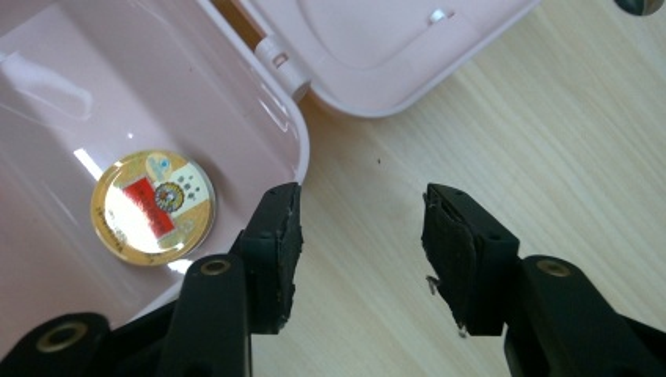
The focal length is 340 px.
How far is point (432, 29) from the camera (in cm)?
25.3
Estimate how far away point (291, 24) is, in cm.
23.8
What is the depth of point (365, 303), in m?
0.236
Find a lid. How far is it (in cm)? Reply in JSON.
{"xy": [376, 49], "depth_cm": 24.9}
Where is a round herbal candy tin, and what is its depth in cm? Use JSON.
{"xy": [153, 195], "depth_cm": 20.2}
